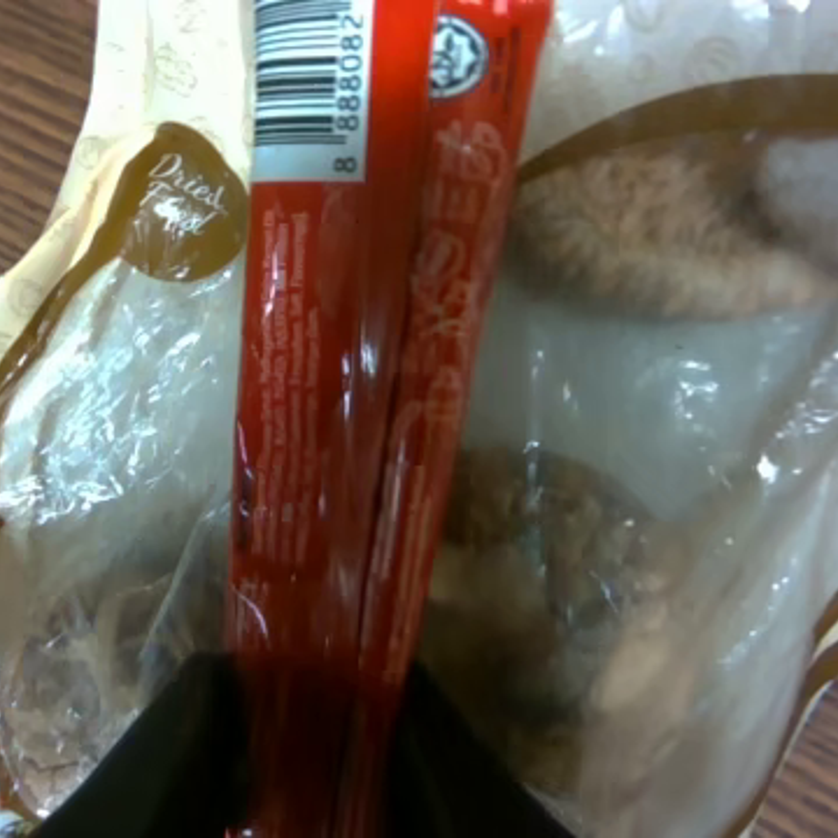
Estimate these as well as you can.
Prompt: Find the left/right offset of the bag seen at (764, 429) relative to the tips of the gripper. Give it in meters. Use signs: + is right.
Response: 0.05

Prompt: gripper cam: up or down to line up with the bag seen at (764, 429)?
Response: up

